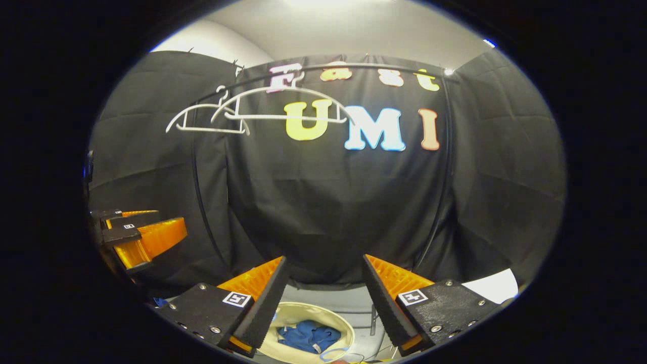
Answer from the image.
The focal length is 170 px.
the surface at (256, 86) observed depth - 93 cm
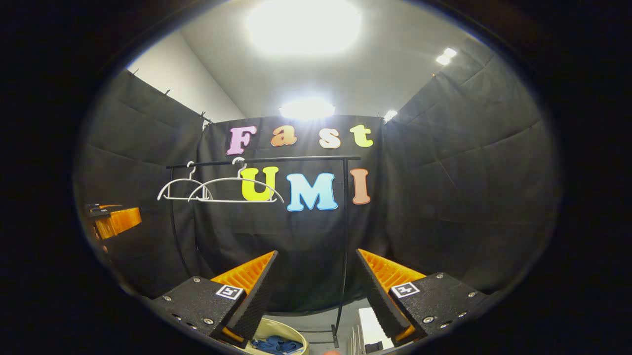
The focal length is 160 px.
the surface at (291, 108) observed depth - 276 cm
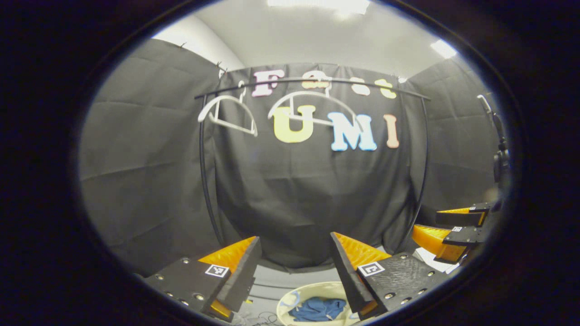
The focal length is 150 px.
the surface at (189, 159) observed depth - 87 cm
